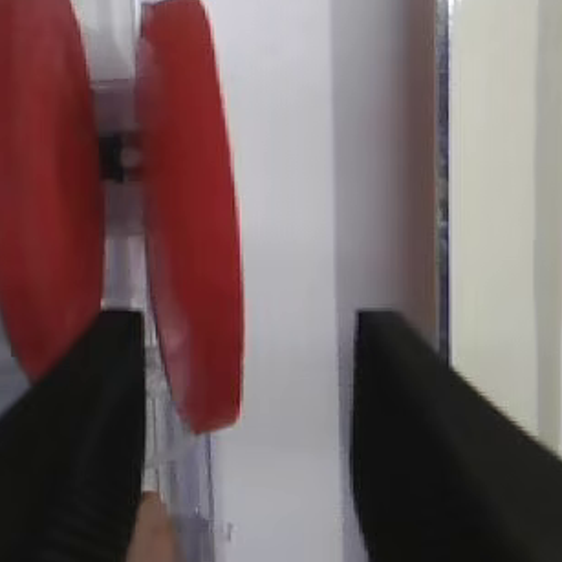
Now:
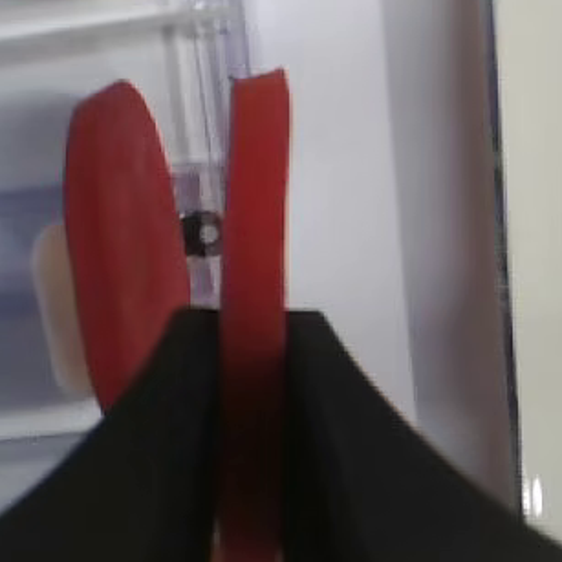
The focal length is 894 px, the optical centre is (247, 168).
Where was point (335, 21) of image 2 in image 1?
out of view
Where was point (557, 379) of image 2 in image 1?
[487, 337]
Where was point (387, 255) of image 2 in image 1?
[319, 194]
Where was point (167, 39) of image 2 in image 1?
out of view
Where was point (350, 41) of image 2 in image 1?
out of view
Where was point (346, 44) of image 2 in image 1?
out of view
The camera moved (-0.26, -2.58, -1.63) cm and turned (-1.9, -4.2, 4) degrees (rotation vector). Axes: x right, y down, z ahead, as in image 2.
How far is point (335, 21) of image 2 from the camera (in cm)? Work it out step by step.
In image 1: out of view, so can't triangulate
Depth: about 22.7 cm
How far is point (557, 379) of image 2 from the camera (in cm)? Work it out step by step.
In image 1: (487, 337)
Lens distortion: small
Corrected for the turn = (487, 337) rotated by (1.9, 4.2, -4) degrees = (568, 290)
Parallax in y = 290 - 379 = -89 px
Pixels from centre = 290 - 168 = 122 px
Depth = (focal length * move down - pixels from centre * move ahead) / parallax = (894 * (-2.58) - 122 * (-1.63)) / (-89) = (-2306.52 - (-198.86)) / (-89) = -2107.66 / (-89) = 23.7 cm
